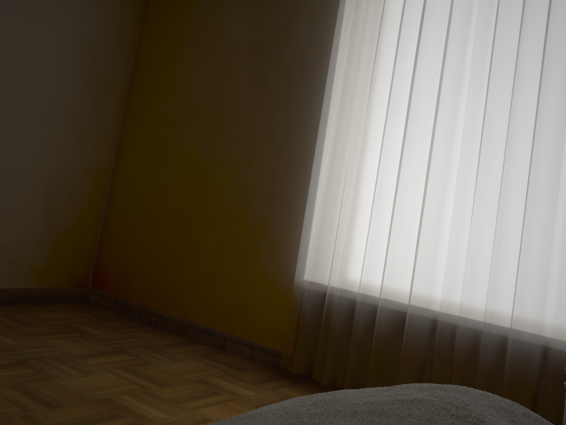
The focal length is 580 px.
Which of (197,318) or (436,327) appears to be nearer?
(436,327)

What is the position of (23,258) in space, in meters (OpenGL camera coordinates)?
(-1.58, -0.28, -3.57)

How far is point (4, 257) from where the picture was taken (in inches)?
137

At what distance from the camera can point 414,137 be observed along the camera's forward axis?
264cm

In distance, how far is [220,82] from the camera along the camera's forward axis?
349 cm

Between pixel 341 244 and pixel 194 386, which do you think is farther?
pixel 341 244

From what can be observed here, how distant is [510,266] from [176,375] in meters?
1.52

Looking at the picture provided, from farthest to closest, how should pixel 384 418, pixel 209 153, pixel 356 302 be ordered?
1. pixel 209 153
2. pixel 356 302
3. pixel 384 418

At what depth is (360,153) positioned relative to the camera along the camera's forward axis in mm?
2764

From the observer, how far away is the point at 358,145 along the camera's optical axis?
2.81 m

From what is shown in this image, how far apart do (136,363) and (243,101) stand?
5.06 ft

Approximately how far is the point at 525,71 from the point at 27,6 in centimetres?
279

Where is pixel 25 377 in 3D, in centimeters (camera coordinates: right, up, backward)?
(-101, -64, -235)

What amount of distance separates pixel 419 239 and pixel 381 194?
0.92 feet

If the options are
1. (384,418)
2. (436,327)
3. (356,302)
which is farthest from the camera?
(356,302)

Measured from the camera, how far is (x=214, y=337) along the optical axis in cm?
332

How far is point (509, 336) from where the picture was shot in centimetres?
232

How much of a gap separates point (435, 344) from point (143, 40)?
280 cm

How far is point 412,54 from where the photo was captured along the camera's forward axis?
2698mm

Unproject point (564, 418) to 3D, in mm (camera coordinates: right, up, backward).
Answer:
(676, -491, -1450)

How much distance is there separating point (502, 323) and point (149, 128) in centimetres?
249

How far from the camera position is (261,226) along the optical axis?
10.5 ft

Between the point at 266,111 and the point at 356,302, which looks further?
the point at 266,111
